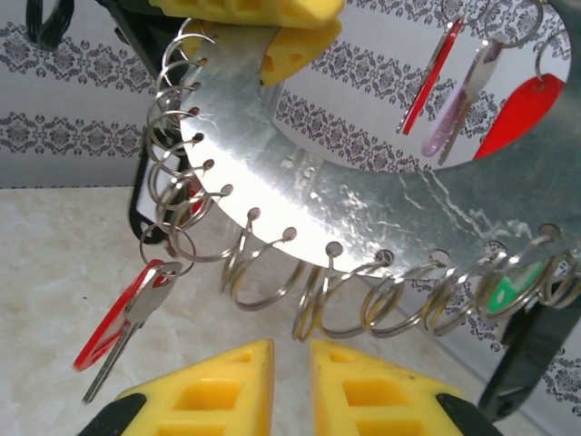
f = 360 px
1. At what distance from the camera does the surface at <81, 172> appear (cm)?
Close to 68.4cm.
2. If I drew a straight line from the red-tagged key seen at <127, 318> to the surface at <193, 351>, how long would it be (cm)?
roughly 33.3cm
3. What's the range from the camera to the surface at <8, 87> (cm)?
The surface at <8, 87> sits about 54.8cm away.
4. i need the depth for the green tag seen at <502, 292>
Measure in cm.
Around 7.8cm.
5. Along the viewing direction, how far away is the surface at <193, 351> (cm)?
Maybe 41.7cm.
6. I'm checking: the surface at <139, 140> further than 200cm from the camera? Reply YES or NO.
NO
